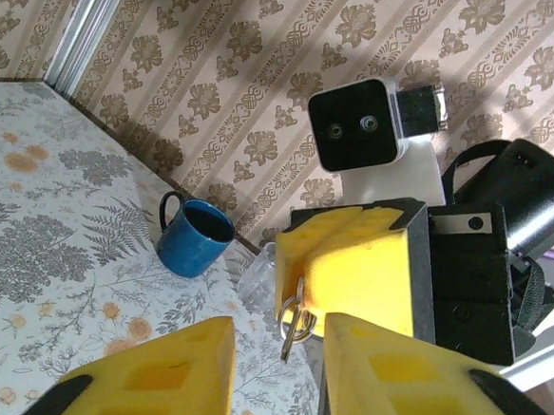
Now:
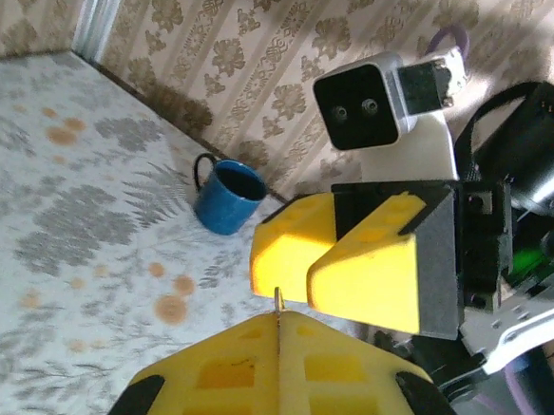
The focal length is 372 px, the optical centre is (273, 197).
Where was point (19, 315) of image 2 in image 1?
out of view
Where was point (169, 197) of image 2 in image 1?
[132, 234]
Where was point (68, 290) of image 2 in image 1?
[7, 329]
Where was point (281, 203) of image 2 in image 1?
[248, 248]
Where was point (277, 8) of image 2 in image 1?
[255, 59]
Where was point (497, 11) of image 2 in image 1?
[456, 79]
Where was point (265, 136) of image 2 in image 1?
[235, 180]
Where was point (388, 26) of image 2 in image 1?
hidden
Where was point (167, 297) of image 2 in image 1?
[121, 342]
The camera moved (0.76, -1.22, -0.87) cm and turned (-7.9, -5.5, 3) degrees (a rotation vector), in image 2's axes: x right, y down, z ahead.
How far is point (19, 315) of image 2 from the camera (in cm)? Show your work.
Same point in image 1: out of view, so can't triangulate
Depth by eye ≈ 33.9 cm
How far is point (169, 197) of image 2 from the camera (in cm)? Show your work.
Same point in image 1: (132, 234)
Lens distortion: small
Corrected for the turn = (132, 234) rotated by (7.9, 5.5, -3) degrees = (173, 188)
Parallax in y = 188 - 197 = -9 px, too small to triangulate
Depth by eye ≈ 56.9 cm
